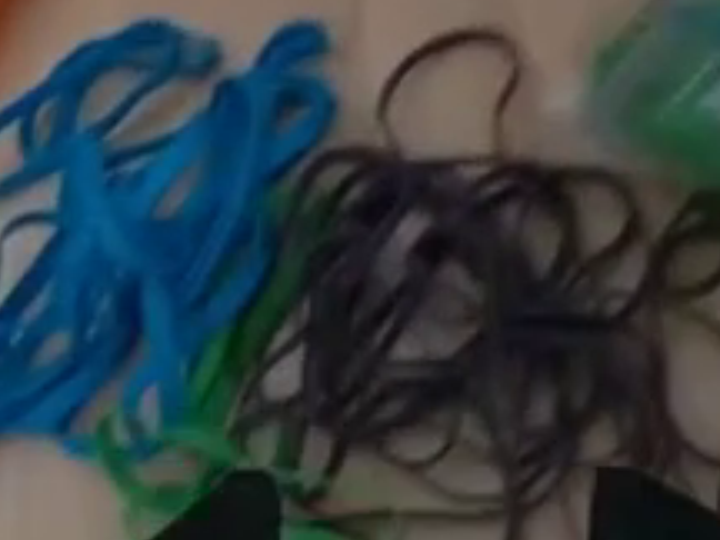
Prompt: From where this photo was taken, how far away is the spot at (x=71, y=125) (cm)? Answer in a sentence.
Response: The estimated depth of the spot at (x=71, y=125) from the camera is 32 cm.

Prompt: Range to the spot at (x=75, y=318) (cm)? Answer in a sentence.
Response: The spot at (x=75, y=318) sits 28 cm from the camera.

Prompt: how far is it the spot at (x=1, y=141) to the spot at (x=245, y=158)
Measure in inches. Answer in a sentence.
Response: The segment joining the spot at (x=1, y=141) and the spot at (x=245, y=158) has a length of 4 in.

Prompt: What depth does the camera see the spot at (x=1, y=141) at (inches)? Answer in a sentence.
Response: In this image, the depth of the spot at (x=1, y=141) is roughly 13 in.

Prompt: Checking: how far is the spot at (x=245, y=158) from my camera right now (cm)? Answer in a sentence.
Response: The spot at (x=245, y=158) sits 27 cm from the camera.

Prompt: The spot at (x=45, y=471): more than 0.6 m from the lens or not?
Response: Nope.

